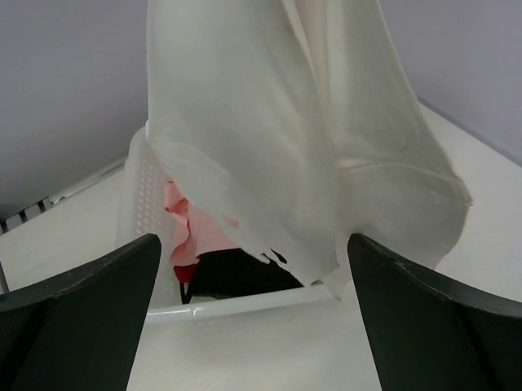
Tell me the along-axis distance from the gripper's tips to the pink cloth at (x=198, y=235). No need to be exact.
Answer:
134 millimetres
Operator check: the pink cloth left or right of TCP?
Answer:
left
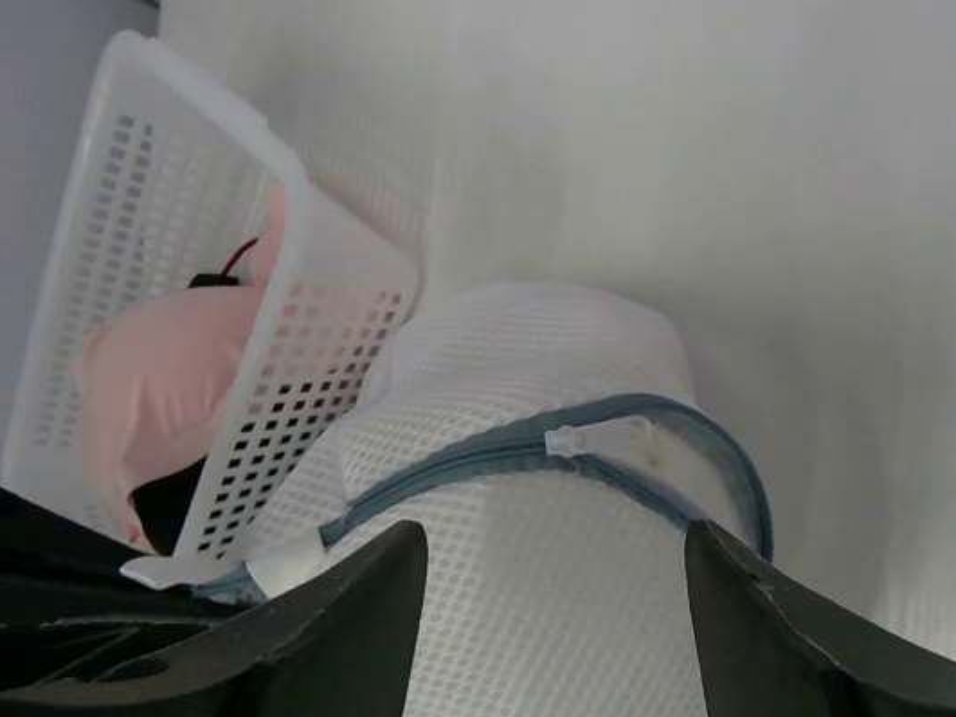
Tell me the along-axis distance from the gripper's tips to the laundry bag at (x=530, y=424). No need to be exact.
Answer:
44 millimetres
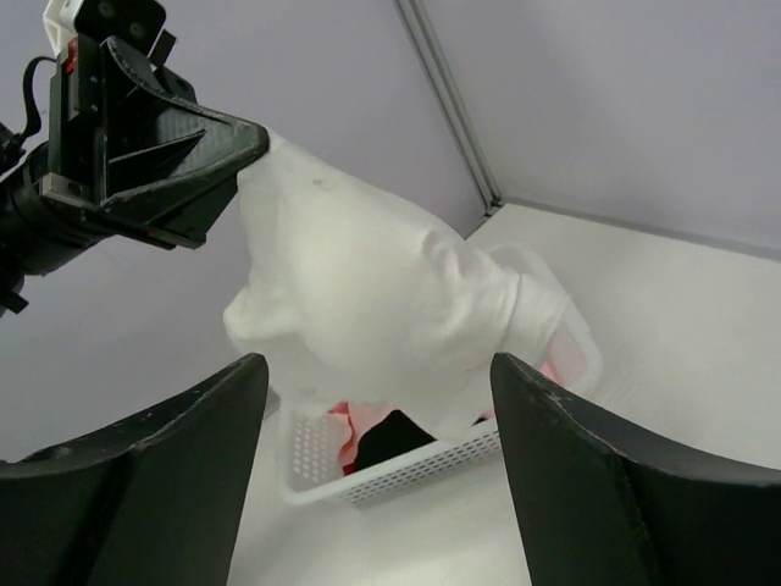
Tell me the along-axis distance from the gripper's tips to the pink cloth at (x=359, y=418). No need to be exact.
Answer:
167 millimetres
